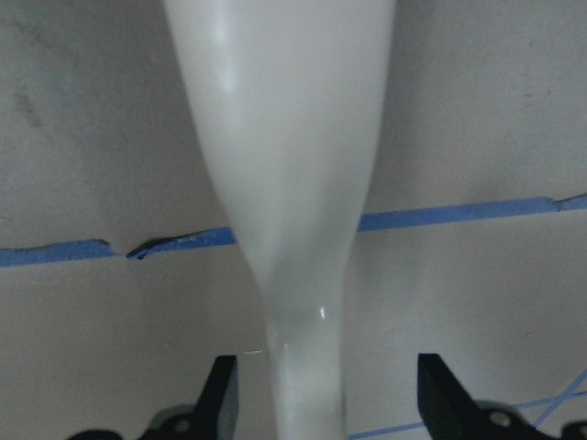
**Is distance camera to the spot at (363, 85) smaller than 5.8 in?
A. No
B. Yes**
B

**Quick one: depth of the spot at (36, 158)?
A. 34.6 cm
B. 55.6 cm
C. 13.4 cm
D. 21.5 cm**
C

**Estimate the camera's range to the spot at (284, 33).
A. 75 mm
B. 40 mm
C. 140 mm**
A

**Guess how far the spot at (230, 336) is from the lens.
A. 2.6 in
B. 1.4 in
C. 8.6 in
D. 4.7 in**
C

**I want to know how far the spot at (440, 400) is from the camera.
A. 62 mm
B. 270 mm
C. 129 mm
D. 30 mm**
C

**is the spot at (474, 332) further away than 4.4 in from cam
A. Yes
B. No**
A

